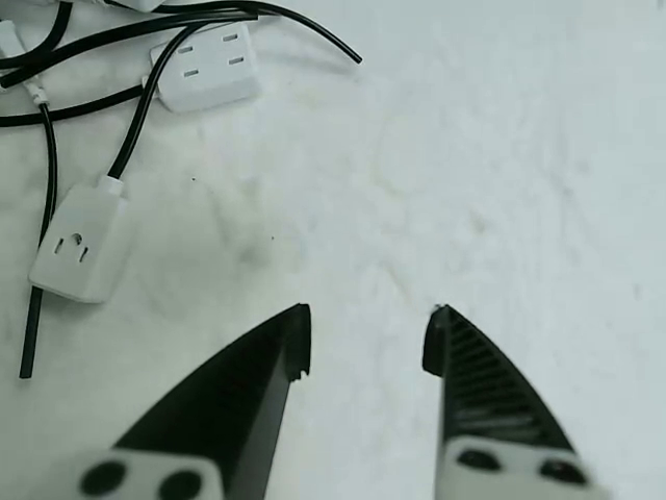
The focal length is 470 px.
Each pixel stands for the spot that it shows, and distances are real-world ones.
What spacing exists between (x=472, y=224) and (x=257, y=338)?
0.471ft

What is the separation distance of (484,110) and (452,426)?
19.0 cm

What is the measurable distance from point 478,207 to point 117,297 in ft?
0.58

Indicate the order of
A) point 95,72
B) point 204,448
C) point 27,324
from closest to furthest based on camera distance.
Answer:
point 204,448
point 27,324
point 95,72

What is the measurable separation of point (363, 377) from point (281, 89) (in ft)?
0.48

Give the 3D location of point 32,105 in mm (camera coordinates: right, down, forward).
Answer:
(-154, -72, 234)

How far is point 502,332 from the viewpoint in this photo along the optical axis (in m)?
0.22

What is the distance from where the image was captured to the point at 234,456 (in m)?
0.08

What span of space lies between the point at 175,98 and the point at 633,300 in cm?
23.4

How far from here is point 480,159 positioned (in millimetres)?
233

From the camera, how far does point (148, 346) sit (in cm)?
21.8

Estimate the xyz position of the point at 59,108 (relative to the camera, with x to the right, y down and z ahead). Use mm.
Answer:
(-141, -70, 234)

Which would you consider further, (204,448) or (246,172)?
(246,172)

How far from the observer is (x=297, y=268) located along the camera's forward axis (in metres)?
0.22

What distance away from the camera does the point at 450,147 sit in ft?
0.77

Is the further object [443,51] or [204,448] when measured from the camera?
[443,51]

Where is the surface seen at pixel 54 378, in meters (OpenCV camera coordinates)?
(-0.132, 0.059, 0.215)

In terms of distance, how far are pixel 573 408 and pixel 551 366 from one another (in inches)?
0.83

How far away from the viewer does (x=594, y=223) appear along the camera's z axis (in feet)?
0.75

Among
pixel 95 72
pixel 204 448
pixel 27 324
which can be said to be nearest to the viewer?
pixel 204 448

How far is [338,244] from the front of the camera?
226mm

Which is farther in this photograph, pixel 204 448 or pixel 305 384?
pixel 305 384

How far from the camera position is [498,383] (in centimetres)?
9.9
